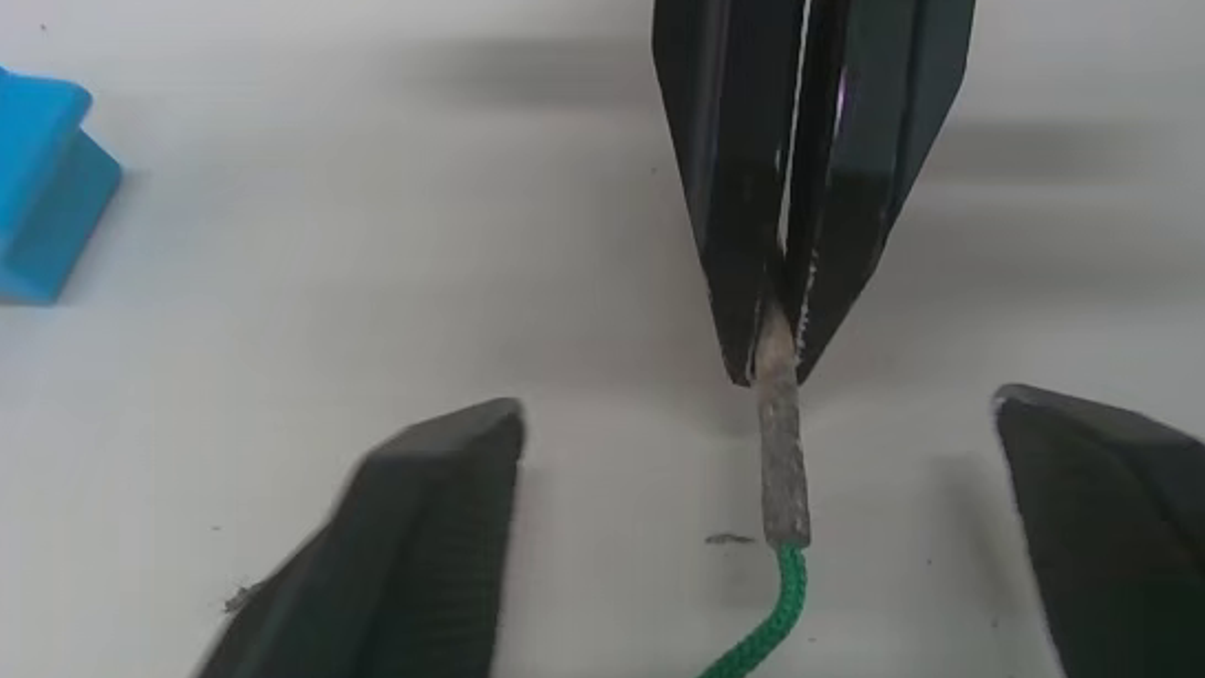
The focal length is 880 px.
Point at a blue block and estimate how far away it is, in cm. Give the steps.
Pixel: (49, 179)
Opposite edges: (49, 80), (49, 301)
Span in the image = 301 - 80 = 221 px
Actual span: about 3.4 cm
Depth = focal length * actual span / span in the image = 880 * 3.4 / 221 = 13.5 cm
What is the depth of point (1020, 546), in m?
0.110
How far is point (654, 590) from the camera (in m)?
0.108
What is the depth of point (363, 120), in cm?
15.7
